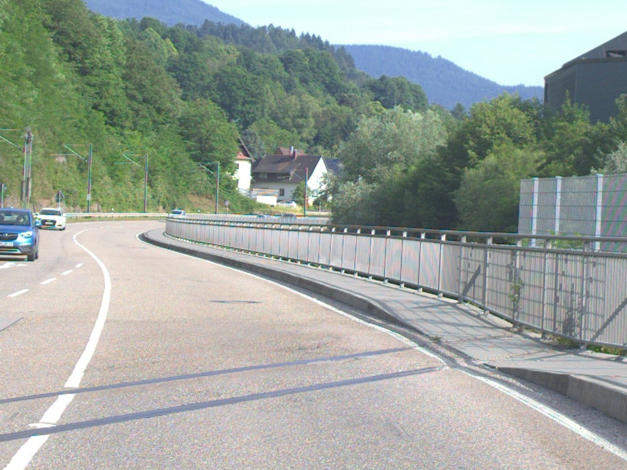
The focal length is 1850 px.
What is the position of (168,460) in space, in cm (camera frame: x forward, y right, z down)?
(1176, -93, 143)

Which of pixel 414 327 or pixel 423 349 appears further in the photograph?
pixel 414 327

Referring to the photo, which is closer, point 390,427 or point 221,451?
point 221,451

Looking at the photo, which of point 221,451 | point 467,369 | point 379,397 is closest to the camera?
point 221,451

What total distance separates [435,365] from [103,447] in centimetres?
756

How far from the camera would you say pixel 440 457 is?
39.6 feet

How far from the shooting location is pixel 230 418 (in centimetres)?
1412

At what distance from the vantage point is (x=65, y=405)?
1456 cm

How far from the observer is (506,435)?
13089mm

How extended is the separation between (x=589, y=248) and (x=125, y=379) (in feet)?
25.9

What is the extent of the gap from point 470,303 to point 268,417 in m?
15.7

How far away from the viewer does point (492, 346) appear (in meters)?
21.9

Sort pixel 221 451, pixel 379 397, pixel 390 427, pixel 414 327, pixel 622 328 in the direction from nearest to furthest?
1. pixel 221 451
2. pixel 390 427
3. pixel 379 397
4. pixel 622 328
5. pixel 414 327

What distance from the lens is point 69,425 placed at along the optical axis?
13.4m

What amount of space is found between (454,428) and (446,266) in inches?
794

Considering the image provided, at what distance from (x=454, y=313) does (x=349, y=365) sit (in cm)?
882

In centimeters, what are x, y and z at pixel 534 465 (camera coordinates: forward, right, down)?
(1172, 140, 145)

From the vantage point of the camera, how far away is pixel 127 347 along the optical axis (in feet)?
67.5

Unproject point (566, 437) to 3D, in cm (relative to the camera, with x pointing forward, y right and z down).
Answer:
(1312, 180, 143)

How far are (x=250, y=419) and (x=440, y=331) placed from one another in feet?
34.0

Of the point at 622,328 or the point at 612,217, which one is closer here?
the point at 622,328

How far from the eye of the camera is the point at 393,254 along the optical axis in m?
40.4

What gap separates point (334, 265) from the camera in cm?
4441
